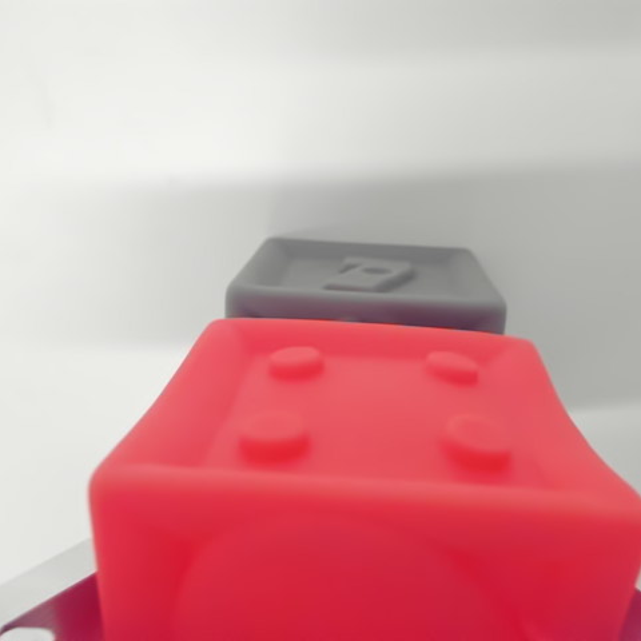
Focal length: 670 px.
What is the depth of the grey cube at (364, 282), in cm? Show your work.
Actual span ≈ 5.4 cm
Opposite edges: (238, 275), (497, 291)
Span in the image = √((497 − 238)² + (291 − 275)²) = 259 px
Distance from the camera = focal length × actual span ÷ span in the image = 670 × 5.4 ÷ 259 = 14.0 cm
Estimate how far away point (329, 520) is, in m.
0.07
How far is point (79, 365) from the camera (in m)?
0.19
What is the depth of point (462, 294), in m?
0.14
